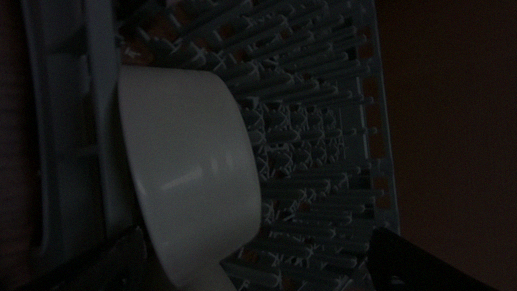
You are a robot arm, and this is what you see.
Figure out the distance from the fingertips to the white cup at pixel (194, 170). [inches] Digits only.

1.4

